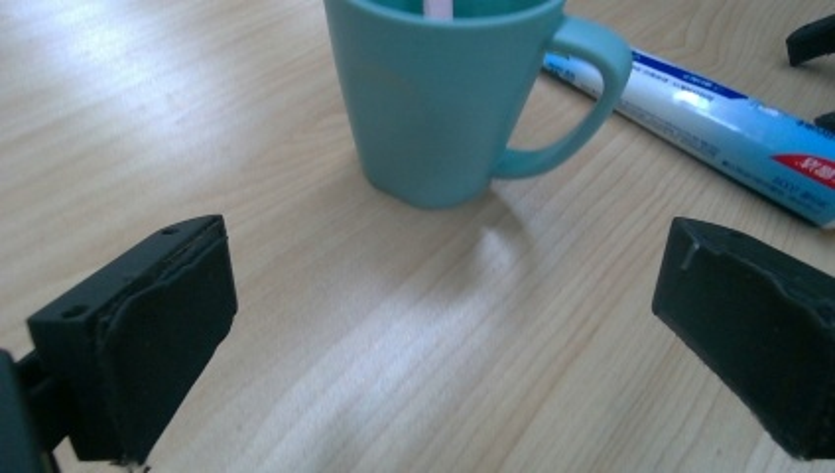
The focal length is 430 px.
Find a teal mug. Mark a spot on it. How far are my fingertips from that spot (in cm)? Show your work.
Where the fingertips would meet: pixel (455, 244), depth ≈ 11.2 cm
Teal mug: pixel (436, 73), depth ≈ 13.9 cm
Ahead = object depth - fingertip depth = 13.9 - 11.2 = 2.7 cm
Right of the fingertips ≈ -0.4 cm
Down from the fingertips ≈ -5.5 cm
Straight-line distance = √(ahead² + right² + down²) = √(2.7² + (-0.4)² + (-5.5)²) = 6.1 cm
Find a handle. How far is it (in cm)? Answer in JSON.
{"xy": [583, 40], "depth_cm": 13.7}
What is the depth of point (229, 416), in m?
0.16
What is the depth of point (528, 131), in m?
0.24
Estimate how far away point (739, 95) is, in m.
0.22
